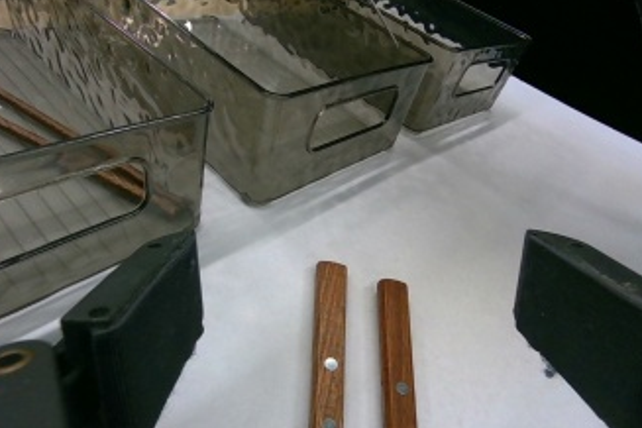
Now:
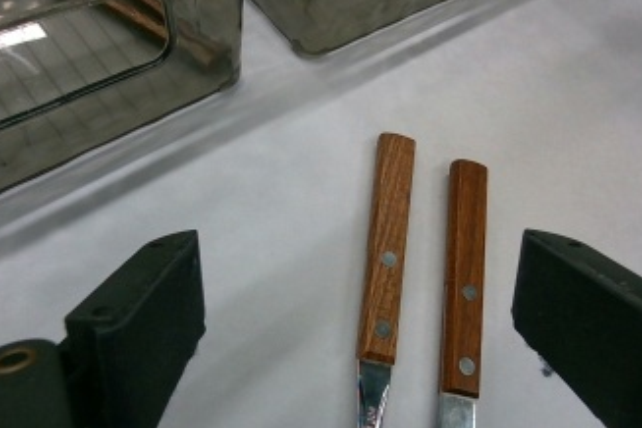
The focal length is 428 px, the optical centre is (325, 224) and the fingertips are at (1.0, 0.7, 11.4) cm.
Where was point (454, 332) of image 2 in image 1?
[392, 425]
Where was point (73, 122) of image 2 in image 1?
[55, 263]
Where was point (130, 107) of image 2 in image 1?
[106, 249]
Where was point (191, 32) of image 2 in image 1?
[162, 190]
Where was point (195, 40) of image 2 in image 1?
[165, 196]
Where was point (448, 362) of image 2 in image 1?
out of view
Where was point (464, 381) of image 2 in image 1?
out of view
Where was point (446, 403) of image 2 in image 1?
out of view
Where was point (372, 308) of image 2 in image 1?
[319, 408]
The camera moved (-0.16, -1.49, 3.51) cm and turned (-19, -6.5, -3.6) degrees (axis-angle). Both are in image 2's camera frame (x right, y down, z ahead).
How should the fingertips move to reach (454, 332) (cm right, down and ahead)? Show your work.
Match in image 1: (392, 425)
Lens distortion: small
Without the rotation = (392, 425) rotated by (19, 6.5, 3.6) degrees = (427, 277)
Disparity in y = 277 - 332 = -55 px
Pixels from centre = 277 - 224 = 53 px
Depth = (focal length · move down - pixels from centre · move ahead) / disparity = (428 · (-1.49) - 53 · 3.51) / (-55) = (-637.72 - 186.03) / (-55) = -823.75 / (-55) = 15.0 cm
Right of the camera = (x - centre x) · depth / focal length = (454 - 325) · 15.0 / 428 = 4.5 cm
Down from the camera = (y - centre y) · depth / focal length = (332 - 224) · 15.0 / 428 = 3.8 cm
From the fingertips = (right, down, depth) - fingertips = (4.5, 3.8, 15.0) - (1.0, 0.7, 11.4) = (3.5, 3.1, 3.6) cm
Between the fingers? no
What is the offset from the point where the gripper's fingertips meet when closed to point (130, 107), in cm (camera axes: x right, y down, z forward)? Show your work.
Match in image 1: (106, 249)
Lens distortion: small
Without the rotation = (106, 249) rotated by (19, 6.5, 3.6) degrees = (160, 94)
Disparity in x = 160 - 130 = 30 px
Pixels from centre = 160 - 325 = -165 px
Depth = (focal length · move right - pixels from centre · move ahead) / disparity = (428 · (-0.16) - (-165) · 3.51) / 30 = (-68.48 - (-579.15)) / 30 = 510.67 / 30 = 17.0 cm
Right of the camera = (x - centre x) · depth / focal length = (130 - 325) · 17.0 / 428 = -7.7 cm
Down from the camera = (y - centre y) · depth / focal length = (107 - 224) · 17.0 / 428 = -4.6 cm
From the fingertips = (right, down, depth) - fingertips = (-7.7, -4.6, 17.0) - (1.0, 0.7, 11.4) = (-8.7, -5.3, 5.6) cm
Between the fingers? no
